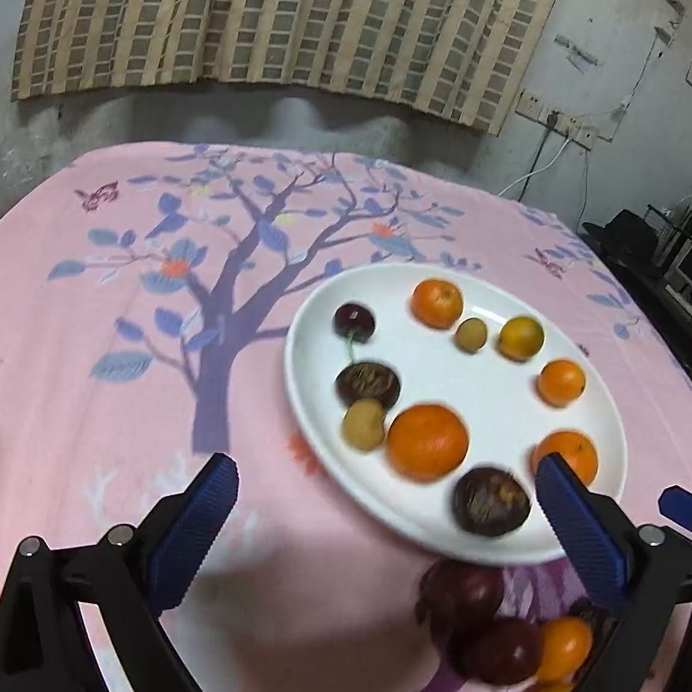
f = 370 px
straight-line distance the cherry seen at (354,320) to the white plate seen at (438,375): 7.4 centimetres
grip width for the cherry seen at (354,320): 3.0 centimetres
